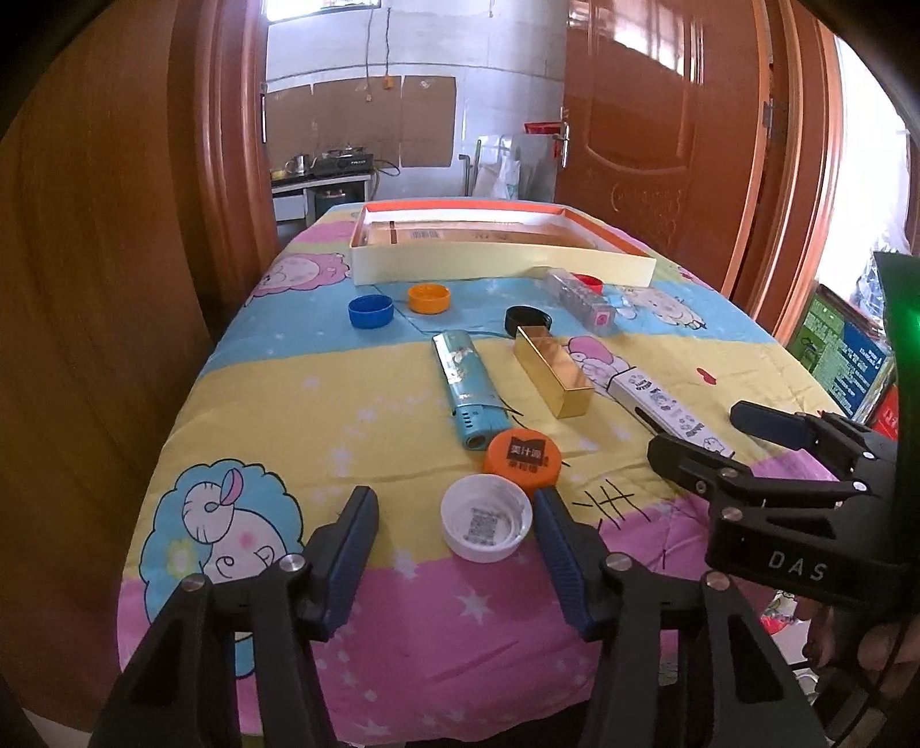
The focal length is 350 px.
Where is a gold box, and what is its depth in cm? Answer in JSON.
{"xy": [557, 377], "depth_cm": 16.3}
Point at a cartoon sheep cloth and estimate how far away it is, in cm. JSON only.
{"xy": [228, 518], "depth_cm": 11.2}
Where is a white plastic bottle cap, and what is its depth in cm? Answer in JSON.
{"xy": [487, 515], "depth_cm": 11.7}
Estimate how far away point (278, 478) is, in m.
0.129
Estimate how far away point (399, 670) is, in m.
0.081
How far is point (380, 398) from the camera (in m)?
0.169
